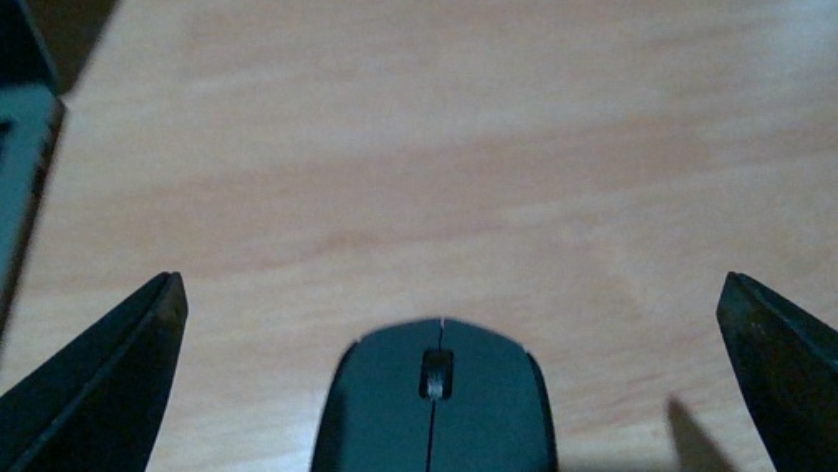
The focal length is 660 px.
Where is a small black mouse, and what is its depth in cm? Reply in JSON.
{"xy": [436, 439], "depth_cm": 15.6}
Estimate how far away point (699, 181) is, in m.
0.23
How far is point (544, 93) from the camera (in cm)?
26.0
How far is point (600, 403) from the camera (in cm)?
18.4
